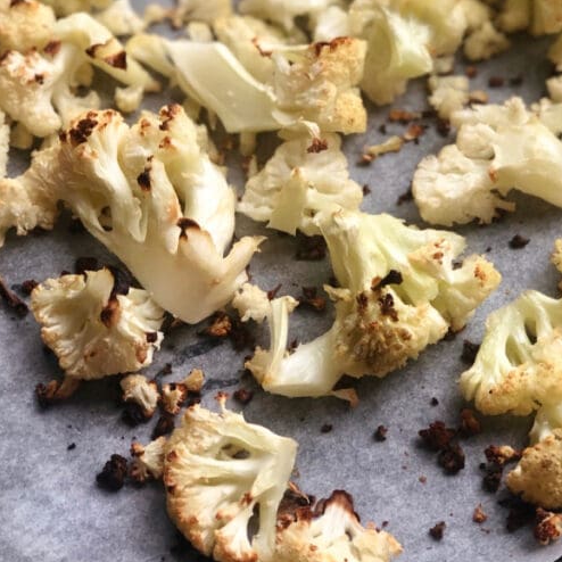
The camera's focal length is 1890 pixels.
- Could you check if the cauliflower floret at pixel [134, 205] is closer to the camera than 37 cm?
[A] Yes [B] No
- [B]
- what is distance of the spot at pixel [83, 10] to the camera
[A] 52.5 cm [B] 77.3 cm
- [A]
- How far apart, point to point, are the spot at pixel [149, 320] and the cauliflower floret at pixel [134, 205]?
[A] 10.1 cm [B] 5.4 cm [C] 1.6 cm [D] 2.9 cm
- [D]
